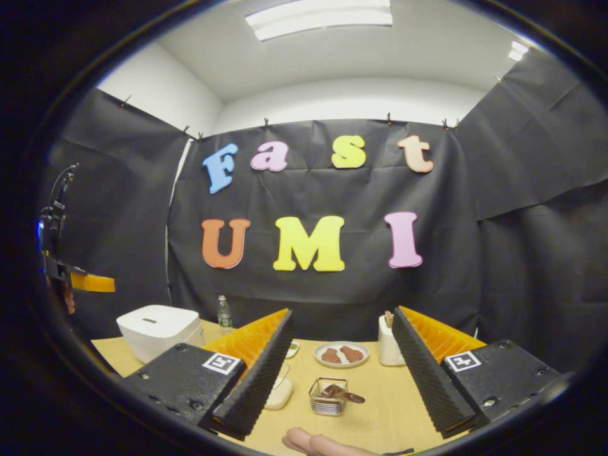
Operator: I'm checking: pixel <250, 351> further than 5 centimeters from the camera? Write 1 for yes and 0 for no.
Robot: 1
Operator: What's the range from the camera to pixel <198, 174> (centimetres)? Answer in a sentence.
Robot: Pixel <198, 174> appears at a camera distance of 122.8 centimeters.
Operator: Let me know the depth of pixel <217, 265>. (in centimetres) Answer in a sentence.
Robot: The estimated depth of pixel <217, 265> from the camera is 105.0 centimeters.
